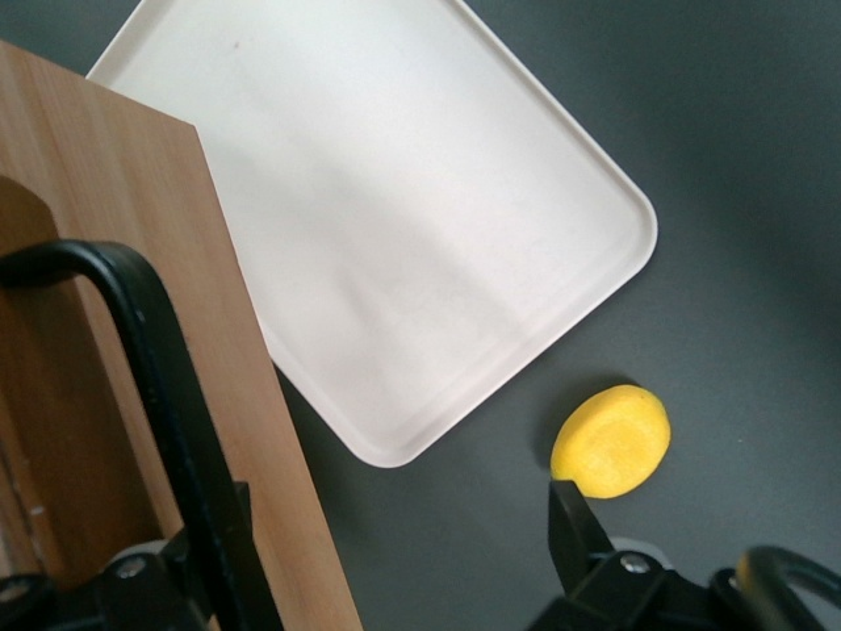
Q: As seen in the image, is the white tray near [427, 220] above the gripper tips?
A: yes
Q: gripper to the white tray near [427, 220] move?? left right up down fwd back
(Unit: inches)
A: 0.4 inches to the right, 3.7 inches up, 8.4 inches forward
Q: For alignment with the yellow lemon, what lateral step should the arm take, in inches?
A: 4.8 inches to the right
